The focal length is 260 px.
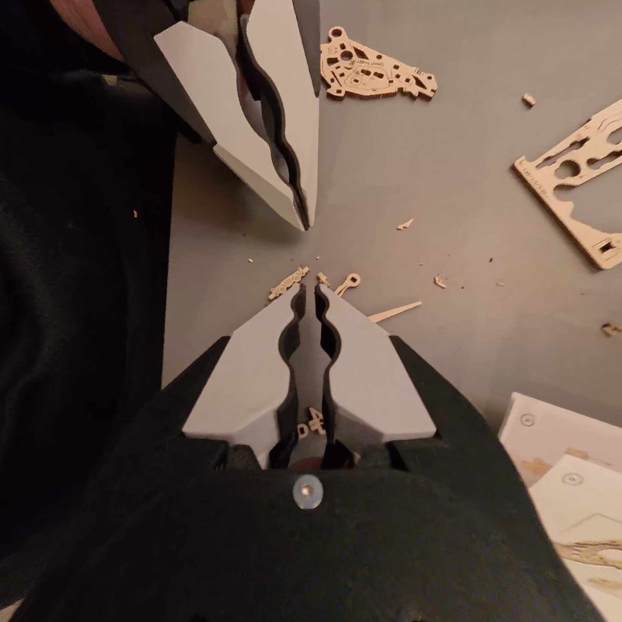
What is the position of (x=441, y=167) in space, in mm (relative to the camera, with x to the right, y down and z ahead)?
(92, -102, 184)

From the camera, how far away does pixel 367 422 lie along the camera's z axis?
0.216ft

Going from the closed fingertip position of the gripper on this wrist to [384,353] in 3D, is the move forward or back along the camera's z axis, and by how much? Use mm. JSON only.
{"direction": "back", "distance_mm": 65}

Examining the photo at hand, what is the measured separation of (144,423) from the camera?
0.213ft

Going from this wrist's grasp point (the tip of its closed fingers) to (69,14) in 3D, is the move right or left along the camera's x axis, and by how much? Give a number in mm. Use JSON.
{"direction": "left", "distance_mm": 124}

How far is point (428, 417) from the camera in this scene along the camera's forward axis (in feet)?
0.221

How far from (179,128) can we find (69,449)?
22.8cm

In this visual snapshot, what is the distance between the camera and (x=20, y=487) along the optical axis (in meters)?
0.146

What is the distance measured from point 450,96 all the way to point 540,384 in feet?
0.687

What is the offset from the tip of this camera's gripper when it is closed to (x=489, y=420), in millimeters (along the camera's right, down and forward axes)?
(107, 81, 4)

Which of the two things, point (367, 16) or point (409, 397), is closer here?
point (409, 397)

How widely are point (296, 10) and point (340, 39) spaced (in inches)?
4.52

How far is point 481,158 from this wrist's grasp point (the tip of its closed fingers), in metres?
0.154

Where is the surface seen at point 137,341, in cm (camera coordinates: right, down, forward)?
(-11.6, 2.0, 17.4)

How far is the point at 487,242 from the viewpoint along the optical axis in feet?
0.571

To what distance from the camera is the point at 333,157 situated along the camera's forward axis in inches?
7.48

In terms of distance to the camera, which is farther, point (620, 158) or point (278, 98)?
point (620, 158)

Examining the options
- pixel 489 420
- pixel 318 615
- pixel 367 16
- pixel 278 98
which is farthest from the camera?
pixel 367 16

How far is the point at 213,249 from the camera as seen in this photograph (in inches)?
7.21

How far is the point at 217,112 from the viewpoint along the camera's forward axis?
12.1 cm

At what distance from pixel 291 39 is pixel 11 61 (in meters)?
0.191

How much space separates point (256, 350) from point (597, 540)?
0.560 feet

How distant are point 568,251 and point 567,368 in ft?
0.248

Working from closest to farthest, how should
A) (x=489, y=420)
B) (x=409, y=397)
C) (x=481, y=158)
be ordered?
1. (x=409, y=397)
2. (x=489, y=420)
3. (x=481, y=158)

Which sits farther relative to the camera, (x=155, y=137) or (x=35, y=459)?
(x=155, y=137)

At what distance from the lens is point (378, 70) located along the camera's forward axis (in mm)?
195

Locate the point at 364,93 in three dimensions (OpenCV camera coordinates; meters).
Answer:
(0.040, -0.160, 0.193)
